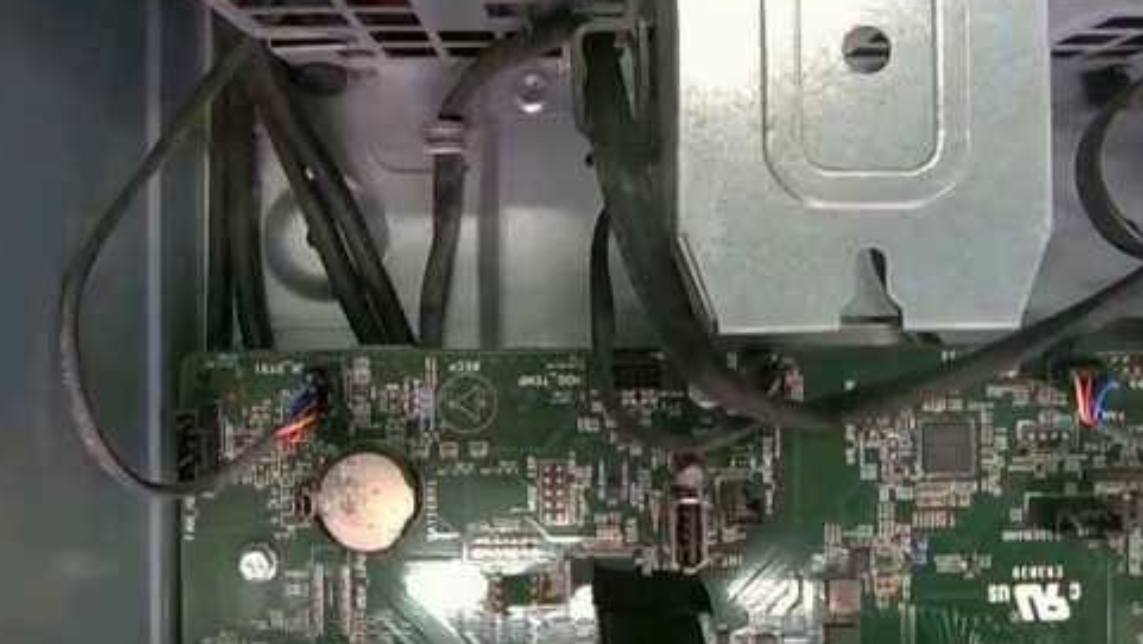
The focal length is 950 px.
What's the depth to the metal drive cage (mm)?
119 mm from the camera.

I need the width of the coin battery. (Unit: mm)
Something like 20 mm.

